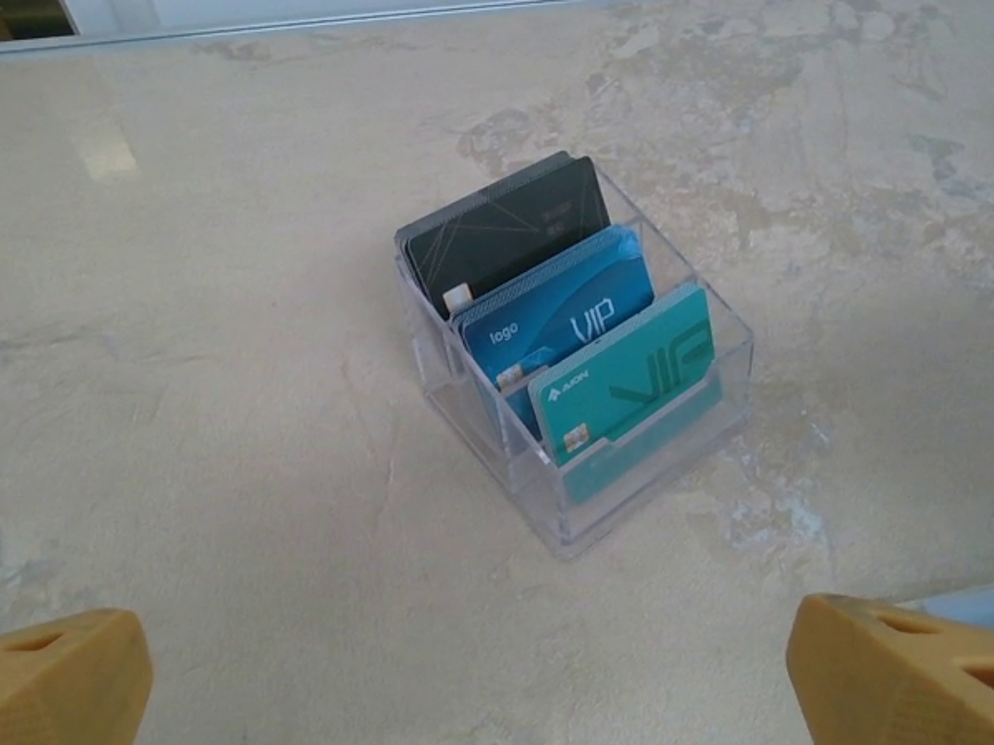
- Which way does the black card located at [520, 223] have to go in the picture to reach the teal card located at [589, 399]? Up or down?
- down
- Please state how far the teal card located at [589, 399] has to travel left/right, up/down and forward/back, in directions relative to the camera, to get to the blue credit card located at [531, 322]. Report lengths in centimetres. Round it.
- left 2 centimetres, up 3 centimetres, forward 0 centimetres
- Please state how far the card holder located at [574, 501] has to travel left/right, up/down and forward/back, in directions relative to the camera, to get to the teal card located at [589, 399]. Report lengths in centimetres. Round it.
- right 1 centimetre, up 4 centimetres, back 0 centimetres
